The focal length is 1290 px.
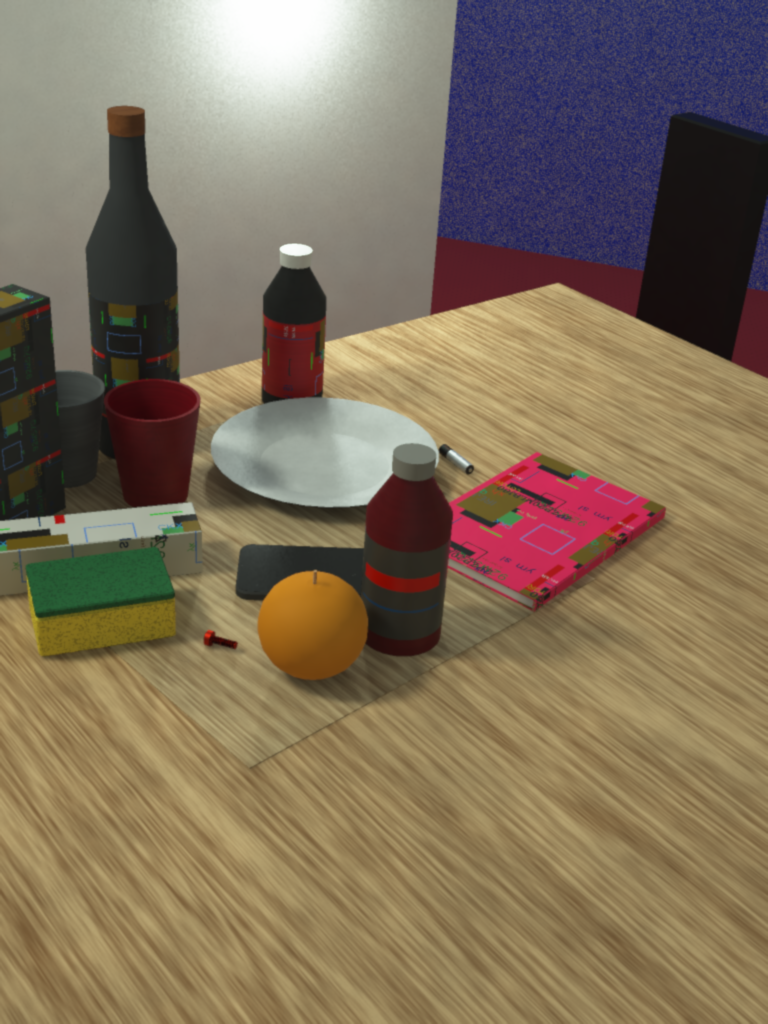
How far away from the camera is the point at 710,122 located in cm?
244.4

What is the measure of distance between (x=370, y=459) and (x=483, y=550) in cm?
18.0

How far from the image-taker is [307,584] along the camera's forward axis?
88.6 centimetres

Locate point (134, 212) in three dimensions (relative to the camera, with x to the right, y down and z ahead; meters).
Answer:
(-0.204, -0.245, 1.058)

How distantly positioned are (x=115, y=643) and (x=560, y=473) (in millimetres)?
445

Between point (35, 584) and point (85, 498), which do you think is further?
point (85, 498)

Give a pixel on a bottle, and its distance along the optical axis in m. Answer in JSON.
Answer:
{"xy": [131, 272], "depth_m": 1.066}

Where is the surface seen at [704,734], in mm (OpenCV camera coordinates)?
(220, 153, 888)

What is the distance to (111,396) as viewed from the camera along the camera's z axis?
1.07m

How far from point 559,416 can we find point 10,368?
556 millimetres

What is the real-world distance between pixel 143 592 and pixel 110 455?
0.905 feet

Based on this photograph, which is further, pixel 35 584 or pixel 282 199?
pixel 282 199

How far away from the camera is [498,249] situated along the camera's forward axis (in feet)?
14.05

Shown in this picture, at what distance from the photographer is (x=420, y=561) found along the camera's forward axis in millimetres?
898

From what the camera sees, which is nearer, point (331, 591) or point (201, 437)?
point (331, 591)

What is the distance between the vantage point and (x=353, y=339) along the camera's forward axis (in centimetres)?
142.4

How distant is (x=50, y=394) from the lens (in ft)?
3.36

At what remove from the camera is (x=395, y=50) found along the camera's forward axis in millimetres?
1605
